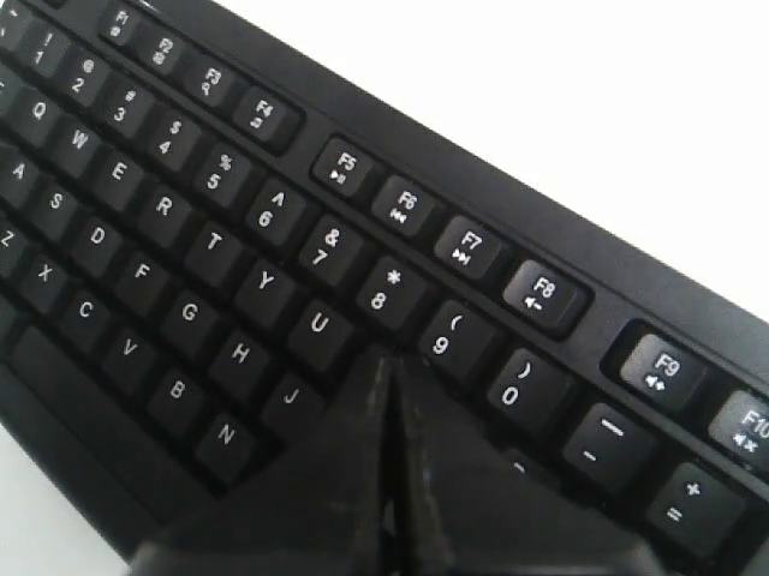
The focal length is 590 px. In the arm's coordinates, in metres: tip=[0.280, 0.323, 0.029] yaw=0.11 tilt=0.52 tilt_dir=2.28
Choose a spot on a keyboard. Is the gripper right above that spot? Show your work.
Keyboard: pixel (144, 216)
Spot straight below the gripper: (414, 413)
Gap right in the image ~ -0.080 m
Gap up in the image ~ 0.049 m
Image right, in the arm's axes = (cos(yaw), sin(yaw)) = (cos(0.11), sin(0.11)) = (0.994, 0.110)
Image up, in the arm's axes = (-sin(yaw), cos(yaw)) = (-0.110, 0.994)
Move = gap right * image right + gap up * image up = -0.080 * (0.994, 0.110) + 0.049 * (-0.110, 0.994) = (-0.085, 0.040) m
Target = tip + move = (0.280, 0.323) + (-0.085, 0.040) = (0.195, 0.363) m
Length of the move = sqrt((-0.085)**2 + 0.040**2) = 0.094 m
Lined up (within 0.02 m)? 0.094 >= 0.02, so no
